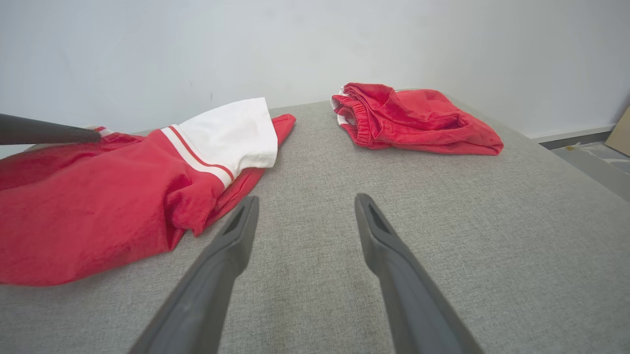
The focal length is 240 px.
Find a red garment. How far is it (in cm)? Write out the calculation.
Position in the image: (405, 119)
Endpoints: (337, 114), (484, 123)
Size in the image = sqrt((484 - 337)**2 + (123 - 114)**2) = 147 px
Actual size ~ 16.4 cm
Distance from the camera = focal length * actual size / size in the image = 240 * 16.4 / 147 = 26.8 cm
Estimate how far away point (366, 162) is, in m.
0.251
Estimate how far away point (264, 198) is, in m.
0.223
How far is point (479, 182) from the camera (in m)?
0.219
